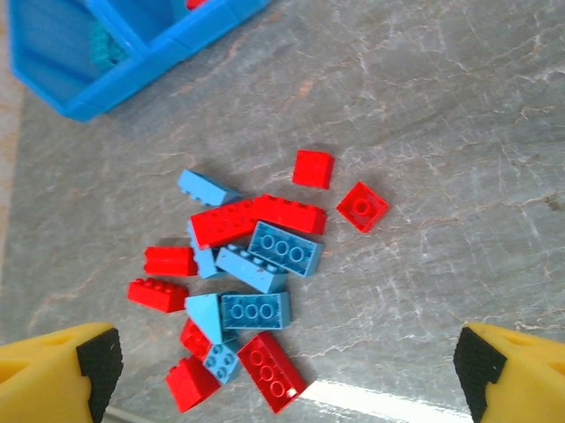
The legos at (x=282, y=249) is at a depth of 0.33m.
The bin at (x=80, y=53) lies at roughly 0.50m from the camera.
The surface at (x=157, y=204) lies at roughly 0.42m from the camera.
The camera is separated from the surface at (x=516, y=223) by 0.26m.
The z-distance from the camera to the surface at (x=178, y=263) is 0.37m.
From the surface at (x=148, y=152) to the bin at (x=80, y=53) it is 0.20m.
Relative to the camera, the surface at (x=136, y=200) sits at a depth of 0.44m.
